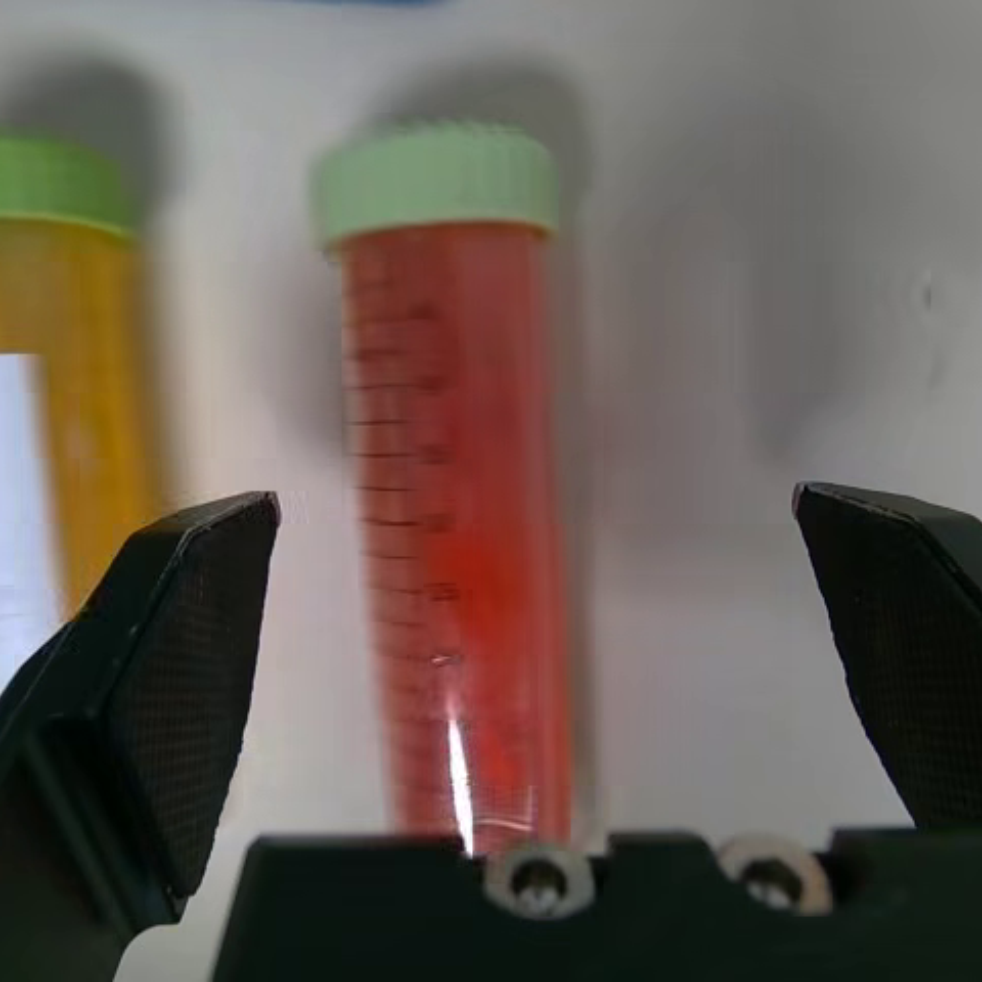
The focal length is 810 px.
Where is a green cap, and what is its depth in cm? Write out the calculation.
Pixel: (442, 172)
Endpoints: (314, 189), (555, 173)
Apparent size = sqrt((555 - 314)^2 + (189 - 173)^2) = 242 px
Real size ≈ 3.2 cm
Depth = focal length * real size / apparent size = 810 * 3.2 / 242 = 10.7 cm
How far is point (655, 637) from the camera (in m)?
0.128
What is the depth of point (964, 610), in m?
0.071
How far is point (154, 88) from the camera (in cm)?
12.4
